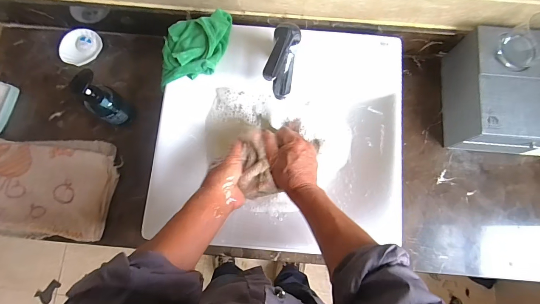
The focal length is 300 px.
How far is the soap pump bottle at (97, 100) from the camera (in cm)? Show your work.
Endpoints: (74, 76), (127, 122)
True size ≈ 15.4 cm
Apparent size = √((127 - 74)² + (122 - 76)²) = 70 px
Distance = focal length × true size / apparent size = 300 × 15.4 / 70 = 66.0 cm
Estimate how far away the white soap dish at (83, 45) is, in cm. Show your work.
Endpoints: (58, 47), (102, 47)
True size ≈ 11.1 cm
Apparent size = 102 - 58 = 44 px
Distance = focal length × true size / apparent size = 300 × 11.1 / 44 = 75.7 cm
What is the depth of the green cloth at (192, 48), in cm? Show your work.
Endpoints: (229, 14), (162, 87)
True size ≈ 20.1 cm
Apparent size = √((229 - 162)² + (87 - 14)²) = 99 px
Distance = focal length × true size / apparent size = 300 × 20.1 / 99 = 60.9 cm
